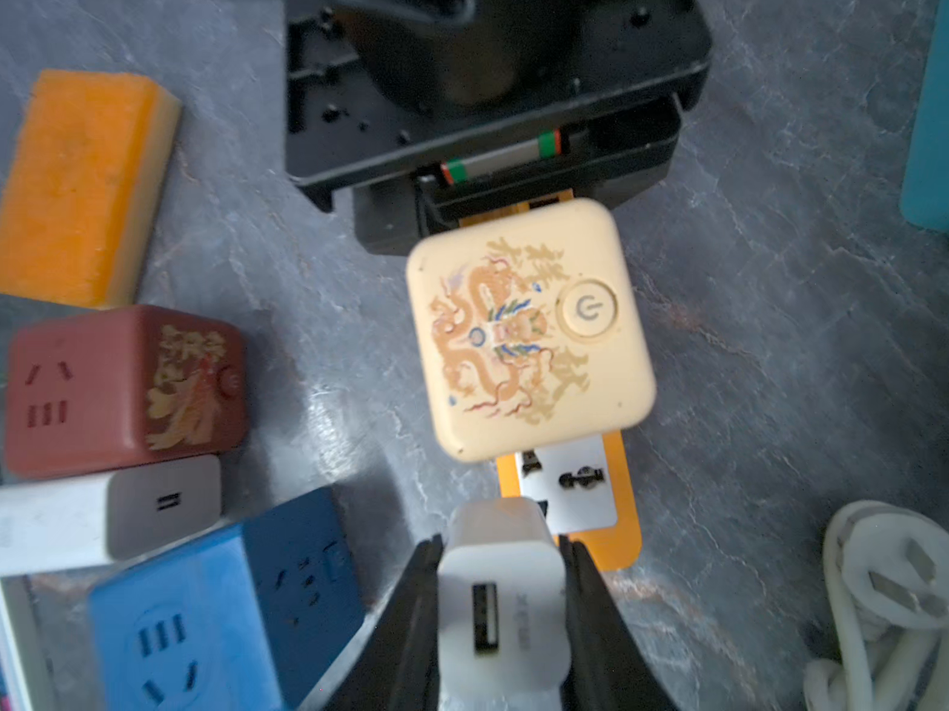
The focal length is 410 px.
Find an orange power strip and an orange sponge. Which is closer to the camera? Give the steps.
Orange power strip: pixel (628, 532), depth ≈ 14.8 cm
Orange sponge: pixel (82, 187), depth ≈ 20.3 cm
Compare the depths: 14.8 < 20.3
Closer: orange power strip
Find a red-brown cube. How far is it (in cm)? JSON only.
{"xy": [123, 388], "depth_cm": 14.8}
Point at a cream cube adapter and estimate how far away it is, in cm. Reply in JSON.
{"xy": [531, 328], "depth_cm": 9.6}
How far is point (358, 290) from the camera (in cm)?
20.1
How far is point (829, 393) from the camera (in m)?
0.175
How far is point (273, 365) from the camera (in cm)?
20.1
